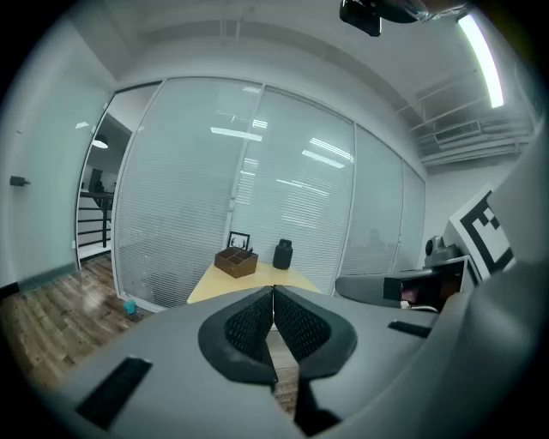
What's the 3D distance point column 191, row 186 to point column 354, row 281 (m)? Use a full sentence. A straight line from point column 191, row 186 to point column 354, row 281 would be 1.125 m long.
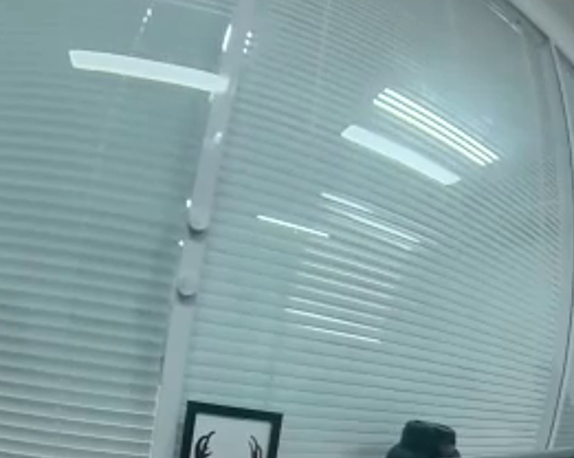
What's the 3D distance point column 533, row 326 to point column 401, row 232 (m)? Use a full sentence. A straight line from point column 533, row 326 to point column 401, row 232 would be 0.531 m long.
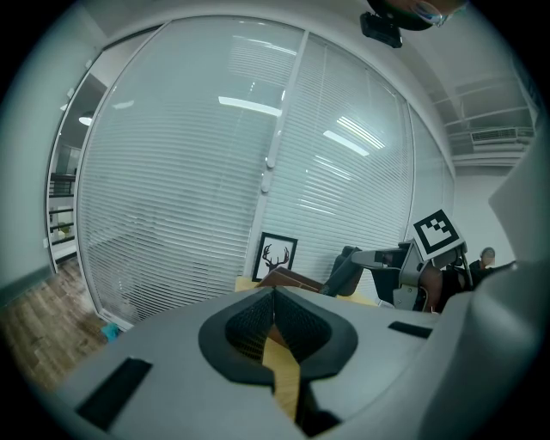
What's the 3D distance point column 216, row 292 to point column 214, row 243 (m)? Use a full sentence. A straight line from point column 216, row 292 to point column 214, row 243 would be 0.238 m long.
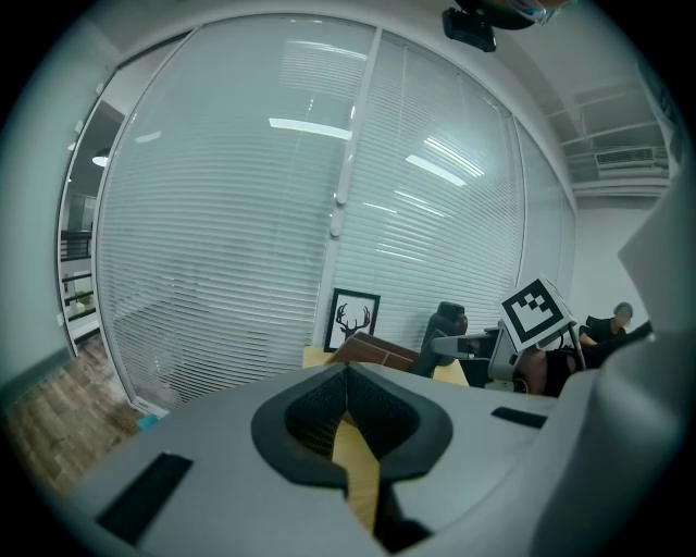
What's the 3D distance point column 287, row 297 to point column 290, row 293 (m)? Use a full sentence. A straight line from point column 287, row 297 to point column 290, row 293 would be 0.018 m long.
